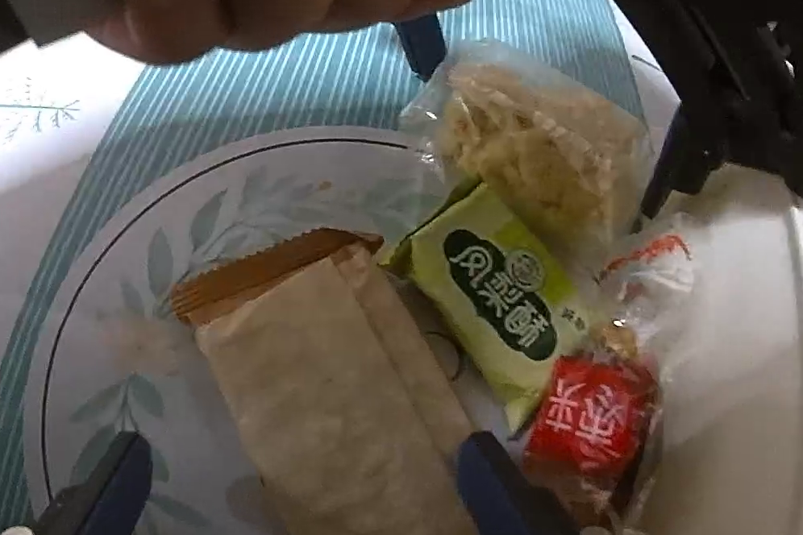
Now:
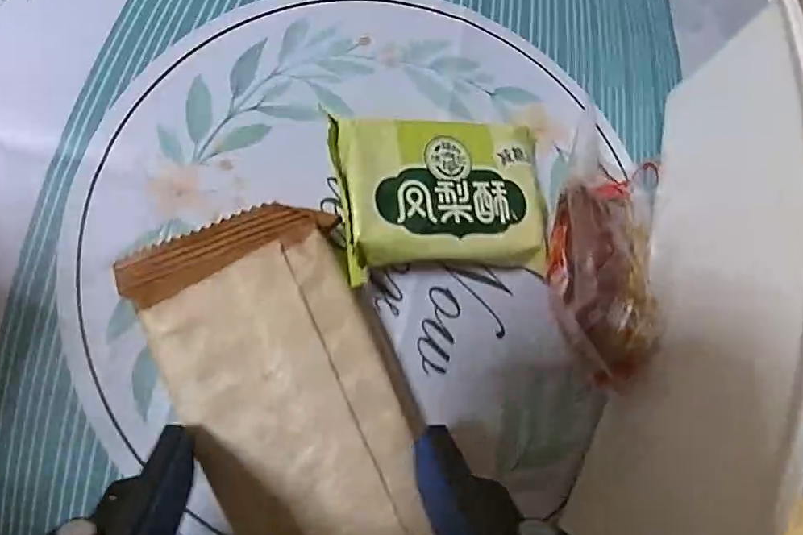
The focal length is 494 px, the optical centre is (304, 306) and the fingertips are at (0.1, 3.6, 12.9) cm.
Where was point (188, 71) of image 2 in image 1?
[150, 224]
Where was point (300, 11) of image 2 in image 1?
[260, 158]
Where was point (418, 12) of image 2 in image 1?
[379, 149]
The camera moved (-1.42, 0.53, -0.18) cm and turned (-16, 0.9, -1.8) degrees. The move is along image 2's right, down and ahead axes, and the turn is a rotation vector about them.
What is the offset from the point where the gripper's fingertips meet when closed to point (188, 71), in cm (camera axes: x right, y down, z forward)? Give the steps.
Match in image 1: (150, 224)
Lens distortion: too large to triangulate
Depth by eye ≈ 14.5 cm
Right of the camera ≈ -3.8 cm
Down from the camera ≈ -7.7 cm
Offset = (right, down, depth) − fingertips = (-3.8, -7.7, 14.5) − (0.1, 3.6, 12.9) = (-3.9, -11.3, 1.6) cm
Between the fingers? no
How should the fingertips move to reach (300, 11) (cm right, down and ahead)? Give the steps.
Match in image 1: (260, 158)
Lens distortion: large, but it mostly cancels out here
Corrected for the turn = (260, 158) rotated by (16, -0.9, 1.8) degrees = (253, -13)
Parallax in x = 253 − 300 = -47 px
Pixels from centre = 253 − 304 = -51 px
Depth = (focal length × move right − pixels from centre × move ahead) / parallax = (494 × (-1.42) − (-51) × (-0.18)) / (-47) = (-701.48 − 9.18) / (-47) = -710.66 / (-47) = 15.1 cm
Right of the camera ≈ -0.2 cm
Down from the camera ≈ -10.3 cm
Offset = (right, down, depth) − fingertips = (-0.2, -10.3, 15.1) − (0.1, 3.6, 12.9) = (-0.3, -13.9, 2.2) cm
Between the fingers? no
